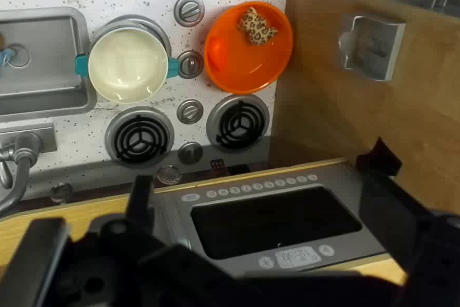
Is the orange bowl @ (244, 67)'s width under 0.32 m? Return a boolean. true
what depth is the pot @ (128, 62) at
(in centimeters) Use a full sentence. The distance from the camera to the pot @ (128, 62) is 64.4 cm.
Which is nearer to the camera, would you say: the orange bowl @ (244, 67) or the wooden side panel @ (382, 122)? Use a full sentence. Of the orange bowl @ (244, 67) and the wooden side panel @ (382, 122), the lower depth value goes to the wooden side panel.
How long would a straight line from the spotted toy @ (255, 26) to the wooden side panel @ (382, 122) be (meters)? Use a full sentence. As the crow flies, the spotted toy @ (255, 26) to the wooden side panel @ (382, 122) is 0.273 m.
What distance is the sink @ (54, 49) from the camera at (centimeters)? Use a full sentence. Along the camera's viewing axis, the sink @ (54, 49) is 68.1 cm out.
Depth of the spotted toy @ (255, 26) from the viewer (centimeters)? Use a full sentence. In camera coordinates, the spotted toy @ (255, 26) has a depth of 66.5 cm.
